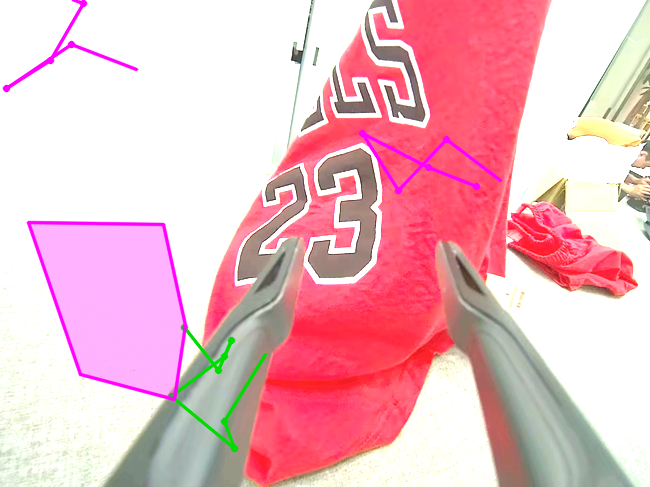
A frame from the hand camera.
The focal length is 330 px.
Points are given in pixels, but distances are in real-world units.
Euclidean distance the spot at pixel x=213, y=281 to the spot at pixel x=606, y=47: 121.5 cm
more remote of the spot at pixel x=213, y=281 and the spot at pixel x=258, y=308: The spot at pixel x=213, y=281
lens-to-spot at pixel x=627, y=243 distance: 153.8 cm
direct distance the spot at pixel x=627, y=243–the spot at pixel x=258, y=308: 214.7 cm
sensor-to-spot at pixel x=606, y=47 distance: 83.3 cm
